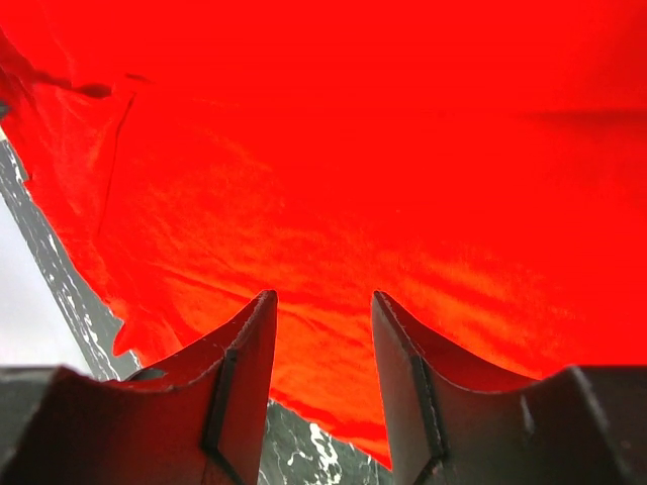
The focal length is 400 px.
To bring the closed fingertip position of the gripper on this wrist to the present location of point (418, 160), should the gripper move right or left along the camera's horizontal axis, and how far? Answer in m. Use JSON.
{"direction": "right", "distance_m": 0.041}

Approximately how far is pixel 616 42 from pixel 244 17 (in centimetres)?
15.3

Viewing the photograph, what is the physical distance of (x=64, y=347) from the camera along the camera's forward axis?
701mm

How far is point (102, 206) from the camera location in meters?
0.363

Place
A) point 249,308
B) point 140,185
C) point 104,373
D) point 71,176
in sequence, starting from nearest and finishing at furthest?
point 249,308 → point 140,185 → point 71,176 → point 104,373

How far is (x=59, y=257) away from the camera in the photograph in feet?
1.726

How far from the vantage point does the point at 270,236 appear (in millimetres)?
251

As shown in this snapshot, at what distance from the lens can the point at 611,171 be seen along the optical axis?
0.437 ft

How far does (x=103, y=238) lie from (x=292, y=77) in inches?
12.02

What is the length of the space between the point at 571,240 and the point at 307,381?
8.34 inches

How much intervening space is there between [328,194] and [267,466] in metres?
0.346

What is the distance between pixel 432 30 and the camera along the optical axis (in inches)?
5.69

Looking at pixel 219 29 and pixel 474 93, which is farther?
pixel 219 29

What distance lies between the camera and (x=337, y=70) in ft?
0.569

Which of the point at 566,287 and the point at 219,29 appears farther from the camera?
the point at 219,29

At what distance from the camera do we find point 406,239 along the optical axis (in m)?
0.194

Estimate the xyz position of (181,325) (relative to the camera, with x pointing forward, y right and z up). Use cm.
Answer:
(38.4, -14.2, -7.7)

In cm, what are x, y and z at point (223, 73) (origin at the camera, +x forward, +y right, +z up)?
(21.1, -5.6, 9.3)

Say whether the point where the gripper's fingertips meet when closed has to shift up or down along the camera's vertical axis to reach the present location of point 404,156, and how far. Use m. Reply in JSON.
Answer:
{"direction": "up", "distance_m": 0.059}

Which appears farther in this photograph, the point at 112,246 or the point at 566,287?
the point at 112,246

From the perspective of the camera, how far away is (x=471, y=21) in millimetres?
136

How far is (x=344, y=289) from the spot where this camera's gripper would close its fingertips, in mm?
85

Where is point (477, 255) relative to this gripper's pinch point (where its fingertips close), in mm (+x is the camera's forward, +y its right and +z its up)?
(26, 68, 16)

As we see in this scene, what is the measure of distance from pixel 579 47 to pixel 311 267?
16.6 centimetres

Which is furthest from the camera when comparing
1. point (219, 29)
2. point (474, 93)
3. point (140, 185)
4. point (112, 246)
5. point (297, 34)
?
point (112, 246)

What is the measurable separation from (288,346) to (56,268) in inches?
17.63

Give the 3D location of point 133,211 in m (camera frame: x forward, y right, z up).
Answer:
(0.338, -0.166, 0.030)
